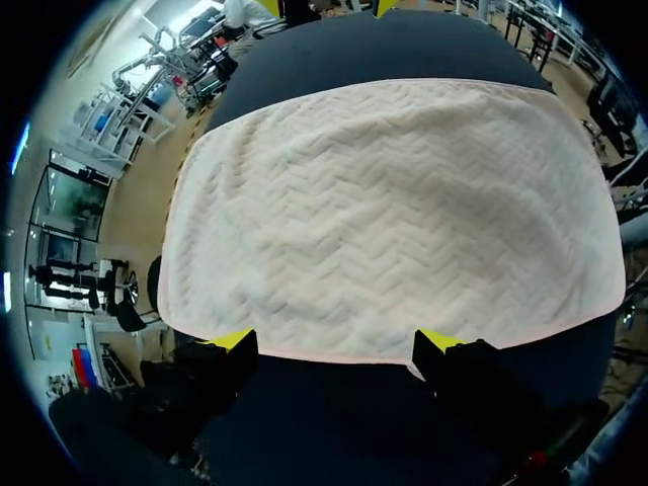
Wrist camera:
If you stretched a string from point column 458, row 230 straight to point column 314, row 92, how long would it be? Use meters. My estimate is 0.261 meters.
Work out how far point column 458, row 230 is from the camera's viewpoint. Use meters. Somewhere near 0.167 meters.
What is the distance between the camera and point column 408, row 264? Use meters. That's 0.174 meters.
